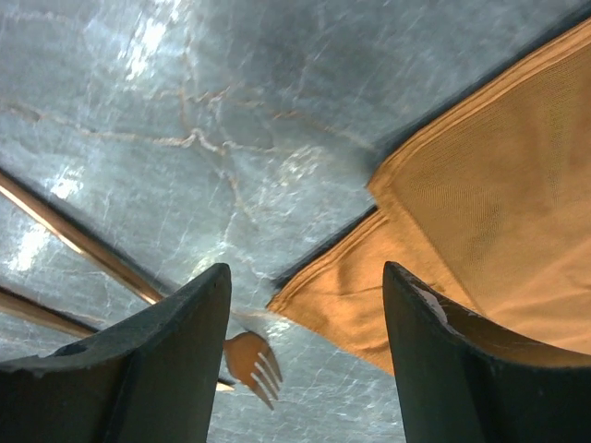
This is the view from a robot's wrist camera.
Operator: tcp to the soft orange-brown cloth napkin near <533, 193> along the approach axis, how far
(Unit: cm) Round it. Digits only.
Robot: 4
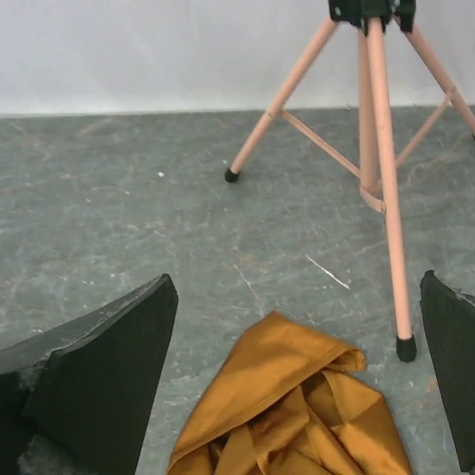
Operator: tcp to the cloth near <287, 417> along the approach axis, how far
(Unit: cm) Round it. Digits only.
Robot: 3
